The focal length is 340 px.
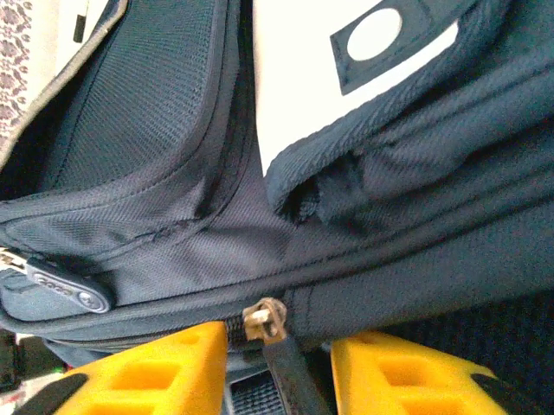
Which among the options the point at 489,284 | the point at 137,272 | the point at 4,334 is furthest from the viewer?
the point at 4,334

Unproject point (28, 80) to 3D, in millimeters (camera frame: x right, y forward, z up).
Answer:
(-500, 675, 262)

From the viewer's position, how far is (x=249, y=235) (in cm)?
9.7

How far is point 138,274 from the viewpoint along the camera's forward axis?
11.4 cm

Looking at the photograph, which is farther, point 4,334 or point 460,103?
point 4,334

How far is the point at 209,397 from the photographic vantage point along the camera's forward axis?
7.6 centimetres

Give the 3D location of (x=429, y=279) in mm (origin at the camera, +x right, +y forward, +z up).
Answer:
(32, 72, -14)

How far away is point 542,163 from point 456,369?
44 millimetres

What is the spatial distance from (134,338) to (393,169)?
101mm

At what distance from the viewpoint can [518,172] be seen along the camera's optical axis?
69mm

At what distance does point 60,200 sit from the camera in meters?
0.098

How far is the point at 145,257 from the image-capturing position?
0.366 ft

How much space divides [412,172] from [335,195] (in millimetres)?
18

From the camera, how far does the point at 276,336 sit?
83 mm

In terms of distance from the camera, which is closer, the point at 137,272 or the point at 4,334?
the point at 137,272

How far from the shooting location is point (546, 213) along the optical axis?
0.214ft

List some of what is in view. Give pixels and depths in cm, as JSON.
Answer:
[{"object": "metal zip slider", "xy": [264, 318], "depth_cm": 8.3}]

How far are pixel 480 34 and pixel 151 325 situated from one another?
0.390ft
